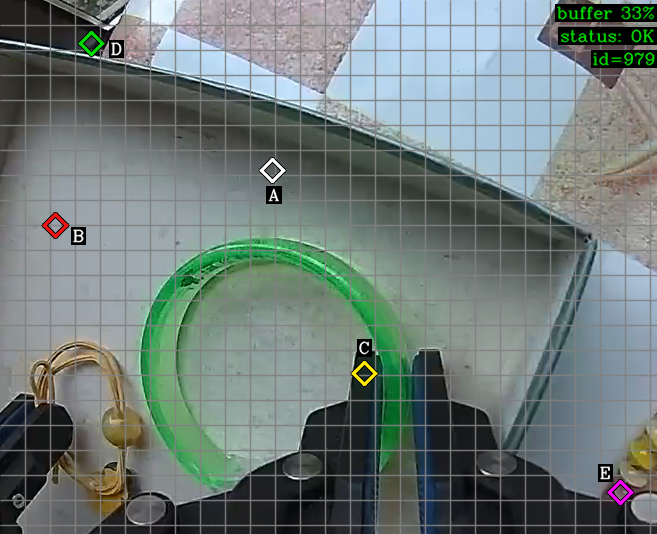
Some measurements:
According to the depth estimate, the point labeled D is 60.1 centimeters from the camera.
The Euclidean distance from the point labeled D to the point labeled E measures 74.0 centimeters.
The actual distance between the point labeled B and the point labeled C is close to 13.0 centimeters.
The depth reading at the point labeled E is 11.8 centimeters.
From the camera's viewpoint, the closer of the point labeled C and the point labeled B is the point labeled C.
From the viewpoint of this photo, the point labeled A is 14.0 centimeters away.
